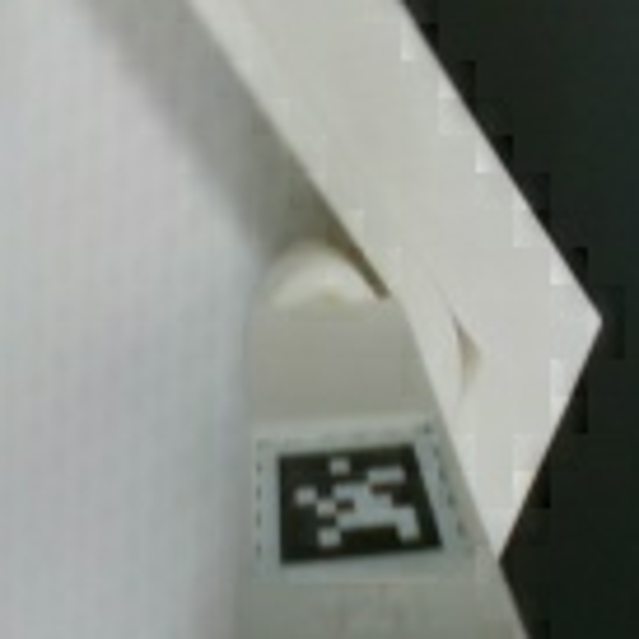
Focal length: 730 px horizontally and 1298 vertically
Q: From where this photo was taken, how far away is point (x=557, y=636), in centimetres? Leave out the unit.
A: 20.4
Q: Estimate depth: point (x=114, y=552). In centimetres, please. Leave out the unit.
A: 18.3
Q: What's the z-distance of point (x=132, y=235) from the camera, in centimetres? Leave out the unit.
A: 17.7
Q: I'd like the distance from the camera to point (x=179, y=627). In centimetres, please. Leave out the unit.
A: 18.6
